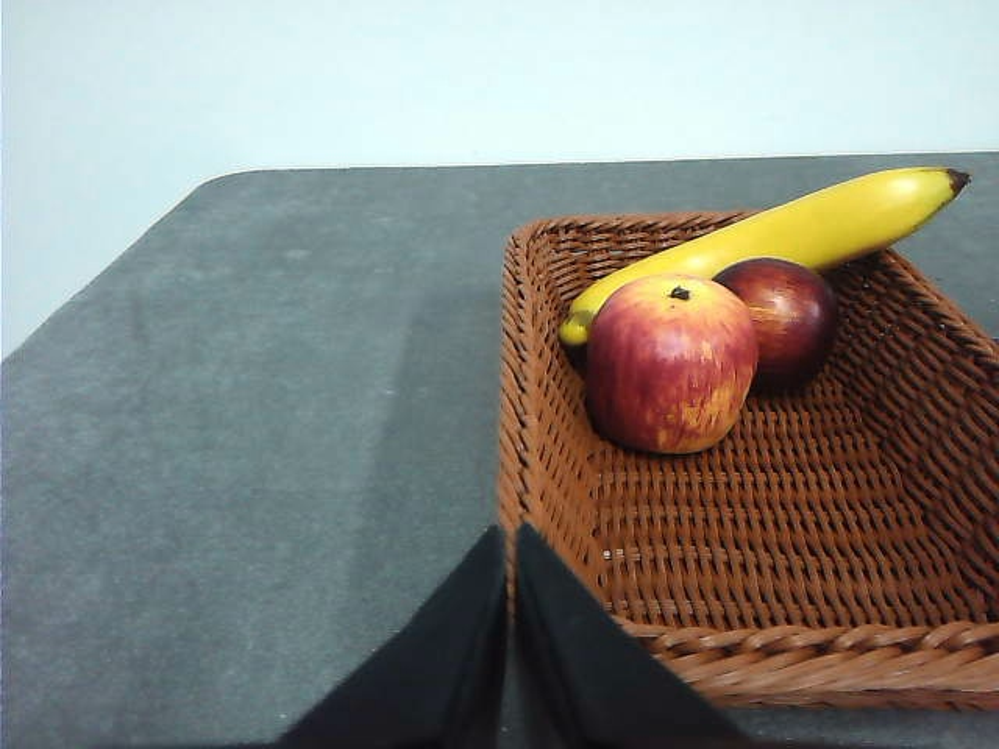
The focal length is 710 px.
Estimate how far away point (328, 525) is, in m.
0.29
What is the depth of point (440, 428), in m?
0.34
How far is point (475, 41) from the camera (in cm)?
63.0
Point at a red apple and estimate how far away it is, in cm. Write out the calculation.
Location: (671, 350)
Endpoints: (666, 453), (676, 275)
Size in the image = √((676 − 666)² + (453 − 275)²) = 178 px
Physical size ≈ 7.4 cm
Distance = focal length × physical size / size in the image = 710 × 7.4 / 178 = 29.5 cm
